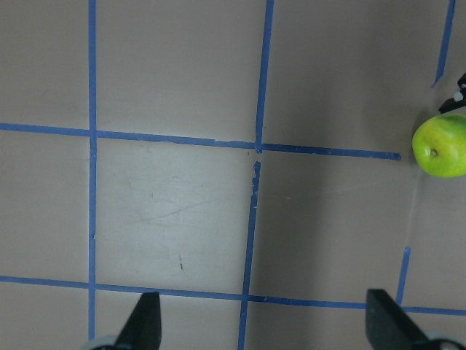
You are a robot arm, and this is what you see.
[INFO] side shift to align with the green apple: Right by 24.1 cm.
[INFO] the green apple offset above or below gripper aim (wrist camera): Up by 7.2 cm.
[INFO] tool tip to the green apple along axis: 27.2 cm.
